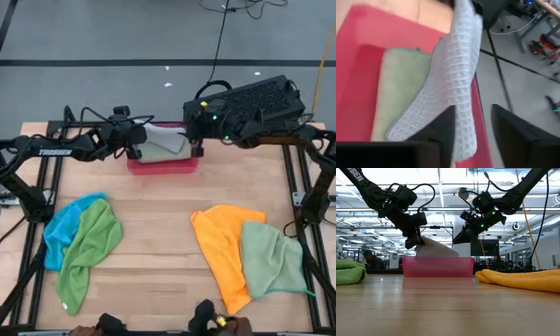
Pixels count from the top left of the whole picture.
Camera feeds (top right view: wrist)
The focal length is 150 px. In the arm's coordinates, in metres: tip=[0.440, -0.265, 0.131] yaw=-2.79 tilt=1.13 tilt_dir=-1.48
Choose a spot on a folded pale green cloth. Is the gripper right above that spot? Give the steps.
Folded pale green cloth: pixel (404, 89)
Where the gripper would land: (417, 156)
Offset right in the image ≈ -0.044 m
Offset up in the image ≈ 0.064 m
Image right, in the arm's axes = (cos(yaw), sin(yaw)) = (cos(-2.79), sin(-2.79)) = (-0.939, -0.344)
Image up, in the arm's axes = (-sin(yaw), cos(yaw)) = (0.344, -0.939)
Move = offset right × image right + offset up × image up = -0.044 × (-0.939, -0.344) + 0.064 × (0.344, -0.939) = (0.063, -0.045) m
Target = tip + move = (0.440, -0.265) + (0.063, -0.045) = (0.503, -0.310) m
Distance to move = √(0.063² + (-0.045)²) = 0.077 m
Lined up (within 0.02 m)? 0.077 ≥ 0.02, so no
